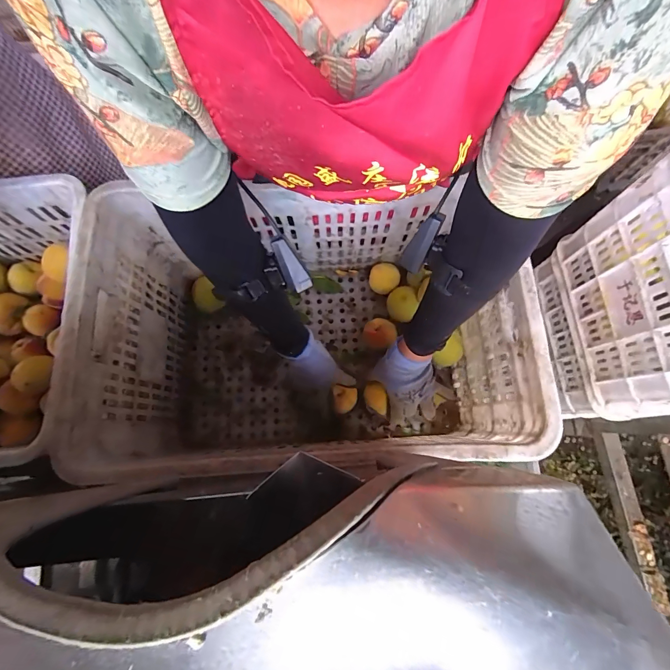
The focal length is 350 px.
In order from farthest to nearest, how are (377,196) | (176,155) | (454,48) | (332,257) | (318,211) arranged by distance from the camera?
(332,257) > (318,211) > (377,196) > (176,155) > (454,48)

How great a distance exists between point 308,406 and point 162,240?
14.37 inches

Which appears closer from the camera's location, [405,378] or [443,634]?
[443,634]

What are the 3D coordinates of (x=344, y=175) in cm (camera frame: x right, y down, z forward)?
(0.8, -12.6, 28.0)

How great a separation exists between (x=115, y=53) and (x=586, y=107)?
0.264m

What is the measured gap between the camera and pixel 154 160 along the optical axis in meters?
0.267

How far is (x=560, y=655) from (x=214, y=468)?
333 millimetres

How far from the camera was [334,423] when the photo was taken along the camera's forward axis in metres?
0.603

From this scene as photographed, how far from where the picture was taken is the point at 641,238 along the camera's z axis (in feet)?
1.721

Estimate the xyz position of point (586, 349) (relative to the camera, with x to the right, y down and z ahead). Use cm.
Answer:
(47.4, 2.8, 66.4)

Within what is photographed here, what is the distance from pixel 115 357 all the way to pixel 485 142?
47.9cm

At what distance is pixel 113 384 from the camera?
445mm

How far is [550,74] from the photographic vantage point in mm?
193

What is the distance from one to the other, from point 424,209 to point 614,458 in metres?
0.819

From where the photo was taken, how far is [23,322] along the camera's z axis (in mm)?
593

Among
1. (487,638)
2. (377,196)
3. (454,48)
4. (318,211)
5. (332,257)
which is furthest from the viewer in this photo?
(332,257)

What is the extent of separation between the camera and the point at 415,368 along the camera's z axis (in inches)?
20.41

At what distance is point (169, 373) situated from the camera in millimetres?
598

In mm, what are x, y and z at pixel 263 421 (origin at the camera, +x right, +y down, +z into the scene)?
(-129, 155, 631)

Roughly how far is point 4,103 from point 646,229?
3.049 feet

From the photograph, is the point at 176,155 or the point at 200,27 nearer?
the point at 200,27

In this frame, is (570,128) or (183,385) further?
(183,385)

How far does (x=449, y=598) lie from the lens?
0.271ft
